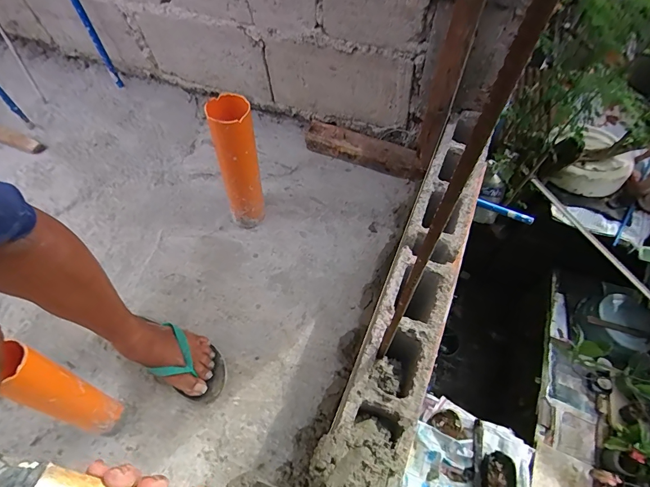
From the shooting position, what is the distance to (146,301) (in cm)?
80.7

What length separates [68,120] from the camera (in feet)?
3.779

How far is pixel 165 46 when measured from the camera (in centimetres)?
107.9

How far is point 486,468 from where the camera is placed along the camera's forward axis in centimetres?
187.8

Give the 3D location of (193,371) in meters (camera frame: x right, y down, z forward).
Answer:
(-0.248, 0.241, 0.685)

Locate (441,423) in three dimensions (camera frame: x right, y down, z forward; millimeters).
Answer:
(641, 988, 1991)

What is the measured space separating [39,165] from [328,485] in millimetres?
1148

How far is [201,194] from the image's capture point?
0.982 m

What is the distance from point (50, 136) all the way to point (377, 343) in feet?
3.872

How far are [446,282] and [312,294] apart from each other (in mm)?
318

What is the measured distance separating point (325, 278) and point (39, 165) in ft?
2.928

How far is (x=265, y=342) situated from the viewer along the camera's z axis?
2.459 feet

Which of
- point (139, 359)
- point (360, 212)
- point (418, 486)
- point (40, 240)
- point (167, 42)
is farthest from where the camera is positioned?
point (418, 486)

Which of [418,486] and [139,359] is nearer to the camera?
[139,359]

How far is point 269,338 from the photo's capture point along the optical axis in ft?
2.473

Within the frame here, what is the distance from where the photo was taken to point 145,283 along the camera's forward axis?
0.823 meters

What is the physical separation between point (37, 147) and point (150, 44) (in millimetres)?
454

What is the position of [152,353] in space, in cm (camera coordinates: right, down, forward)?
(-31.8, 20.2, 66.8)

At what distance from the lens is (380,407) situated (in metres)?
0.477

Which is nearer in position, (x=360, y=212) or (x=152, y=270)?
(x=152, y=270)

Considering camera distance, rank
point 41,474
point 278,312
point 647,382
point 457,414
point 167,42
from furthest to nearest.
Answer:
point 457,414 → point 647,382 → point 167,42 → point 278,312 → point 41,474

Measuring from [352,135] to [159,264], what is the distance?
618 millimetres

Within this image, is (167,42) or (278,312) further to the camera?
(167,42)
